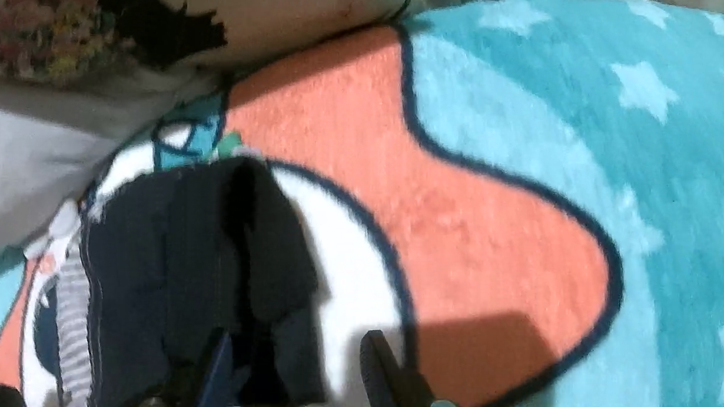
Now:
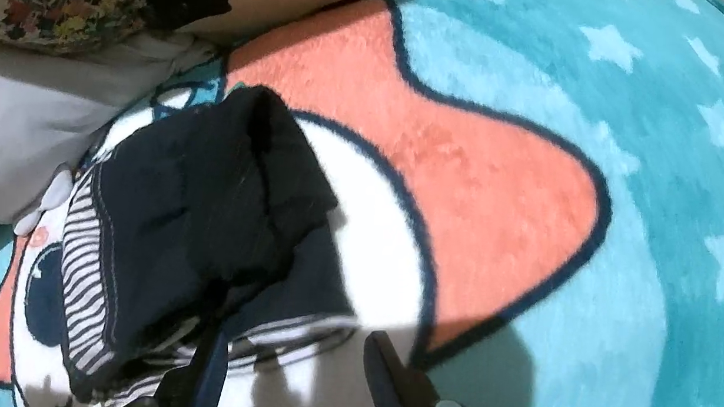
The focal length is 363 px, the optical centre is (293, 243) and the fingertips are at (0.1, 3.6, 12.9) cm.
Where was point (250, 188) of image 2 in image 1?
[227, 269]
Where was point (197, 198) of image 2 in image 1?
[176, 275]
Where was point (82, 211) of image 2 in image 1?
[74, 269]
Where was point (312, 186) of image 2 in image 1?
[293, 267]
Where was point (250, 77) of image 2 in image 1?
[248, 119]
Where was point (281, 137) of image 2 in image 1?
[265, 208]
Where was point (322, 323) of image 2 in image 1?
out of view
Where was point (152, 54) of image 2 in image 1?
[153, 86]
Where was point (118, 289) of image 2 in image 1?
[102, 355]
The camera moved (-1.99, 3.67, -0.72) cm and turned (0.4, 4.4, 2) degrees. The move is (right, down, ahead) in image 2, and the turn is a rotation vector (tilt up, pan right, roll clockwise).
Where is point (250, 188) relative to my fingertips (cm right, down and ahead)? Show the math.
Match in image 1: (227, 269)
Lens distortion: small
With the camera's turn undone = (227, 269) rotated by (-0.4, -4.4, -2) degrees = (199, 275)
Disparity in y = 275 - 188 = 87 px
Pixels from centre = 275 - 243 = 32 px
Depth = (focal length * move down - pixels from centre * move ahead) / disparity = (363 * 3.67 - 32 * (-0.72)) / 87 = (1332.21 - (-23.04)) / 87 = 1355.25 / 87 = 15.6 cm
Right of the camera = (x - centre x) * depth / focal length = (250 - 293) * 15.6 / 363 = -1.8 cm
Down from the camera = (y - centre y) * depth / focal length = (188 - 243) * 15.6 / 363 = -2.4 cm
From the fingertips = (right, down, depth) - fingertips = (-1.8, -2.4, 15.6) - (0.1, 3.6, 12.9) = (-1.9, -6.0, 2.7) cm
Is that point where the fingertips would close? no
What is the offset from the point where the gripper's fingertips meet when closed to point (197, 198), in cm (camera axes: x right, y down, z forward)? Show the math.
Match in image 1: (176, 275)
Lens distortion: small
With the camera's turn undone = (176, 275) rotated by (-0.4, -4.4, -2) degrees = (146, 283)
Disparity in y = 283 - 198 = 85 px
Pixels from centre = 283 - 243 = 40 px
Depth = (focal length * move down - pixels from centre * move ahead) / disparity = (363 * 3.67 - 40 * (-0.72)) / 85 = (1332.21 - (-28.8)) / 85 = 1361.01 / 85 = 16.0 cm
Right of the camera ~ -4.4 cm
Down from the camera ~ -2.0 cm
From the fingertips = (right, down, depth) - fingertips = (-4.4, -2.0, 16.0) - (0.1, 3.6, 12.9) = (-4.5, -5.6, 3.1) cm
Is that point where the fingertips would close? no
